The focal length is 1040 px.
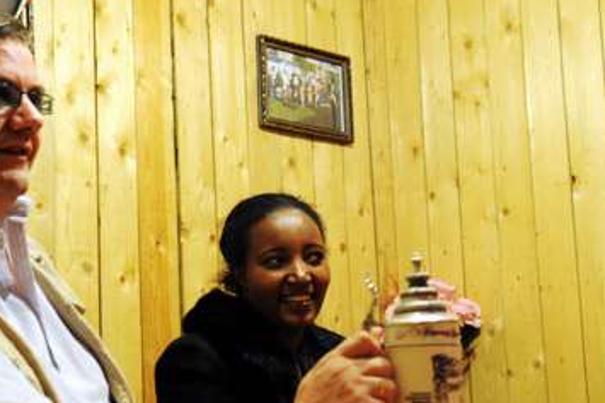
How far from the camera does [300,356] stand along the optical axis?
2860mm

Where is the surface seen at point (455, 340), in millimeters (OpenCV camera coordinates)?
(190, 173, 1304)

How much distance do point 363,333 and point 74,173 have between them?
1871mm

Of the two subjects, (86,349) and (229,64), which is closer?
(86,349)

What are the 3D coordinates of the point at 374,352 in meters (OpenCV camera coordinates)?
(0.09, 0.20, 1.36)

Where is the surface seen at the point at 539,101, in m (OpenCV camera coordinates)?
(0.84, -0.35, 3.77)

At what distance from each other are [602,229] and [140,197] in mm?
1548

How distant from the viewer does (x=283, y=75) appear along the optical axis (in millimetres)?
3844

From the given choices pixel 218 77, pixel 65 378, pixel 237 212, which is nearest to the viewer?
pixel 65 378

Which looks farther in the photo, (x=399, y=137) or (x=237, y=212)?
(x=399, y=137)

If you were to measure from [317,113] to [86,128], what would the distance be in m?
1.10

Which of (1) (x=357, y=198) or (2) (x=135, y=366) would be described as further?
(1) (x=357, y=198)

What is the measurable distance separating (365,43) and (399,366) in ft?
10.0

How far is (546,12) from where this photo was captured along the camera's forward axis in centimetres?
378

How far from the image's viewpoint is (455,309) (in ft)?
11.9

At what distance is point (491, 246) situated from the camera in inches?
151

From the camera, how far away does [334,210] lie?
13.0 ft

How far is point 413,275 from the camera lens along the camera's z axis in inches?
51.9

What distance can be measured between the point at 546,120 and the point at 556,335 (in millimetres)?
756

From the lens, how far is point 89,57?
3.17 meters

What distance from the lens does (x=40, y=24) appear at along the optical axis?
3.03 meters

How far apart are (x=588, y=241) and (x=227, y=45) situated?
1413 millimetres

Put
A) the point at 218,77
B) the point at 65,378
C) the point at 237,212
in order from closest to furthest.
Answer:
1. the point at 65,378
2. the point at 237,212
3. the point at 218,77
